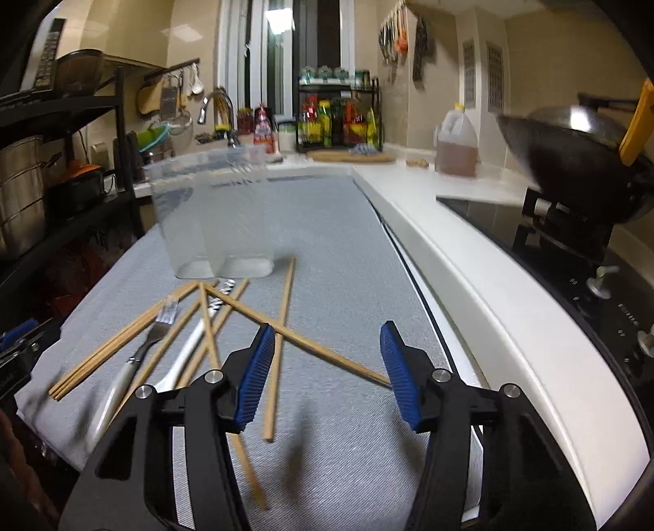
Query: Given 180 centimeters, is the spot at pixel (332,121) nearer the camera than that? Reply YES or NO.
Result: YES.
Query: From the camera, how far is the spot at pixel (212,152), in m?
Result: Around 0.223 meters.
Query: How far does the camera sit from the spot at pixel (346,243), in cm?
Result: Around 37.0 centimeters.
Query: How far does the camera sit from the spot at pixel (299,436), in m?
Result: Around 0.137 meters.
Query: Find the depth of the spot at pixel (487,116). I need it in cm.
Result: Around 62.4 centimeters.
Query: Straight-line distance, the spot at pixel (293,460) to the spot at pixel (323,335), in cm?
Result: Around 11.6 centimeters.
